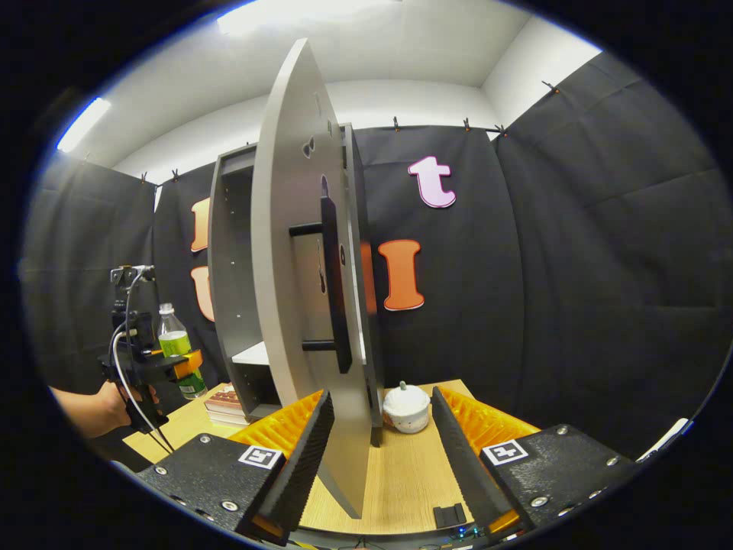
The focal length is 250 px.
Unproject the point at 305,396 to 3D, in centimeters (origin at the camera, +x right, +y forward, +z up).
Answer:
(-4.1, 13.8, -8.9)

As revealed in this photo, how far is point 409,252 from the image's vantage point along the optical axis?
72.9cm

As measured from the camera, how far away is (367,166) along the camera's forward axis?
741 millimetres

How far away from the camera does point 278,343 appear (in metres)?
0.126

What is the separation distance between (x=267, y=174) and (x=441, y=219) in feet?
2.226

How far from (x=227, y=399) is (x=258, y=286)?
0.635m

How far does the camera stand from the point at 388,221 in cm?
73.4

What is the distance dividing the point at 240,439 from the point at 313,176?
0.240 metres

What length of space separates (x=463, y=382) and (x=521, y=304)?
361 millimetres

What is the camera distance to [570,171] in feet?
1.534

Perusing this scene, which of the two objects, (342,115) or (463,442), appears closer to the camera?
(463,442)

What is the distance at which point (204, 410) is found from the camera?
536 millimetres

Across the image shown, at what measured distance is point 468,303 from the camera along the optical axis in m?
0.715

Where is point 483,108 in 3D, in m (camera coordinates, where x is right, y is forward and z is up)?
(0.598, 0.886, 1.007)

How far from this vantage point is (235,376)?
45.2cm

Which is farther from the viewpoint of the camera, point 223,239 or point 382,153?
point 382,153
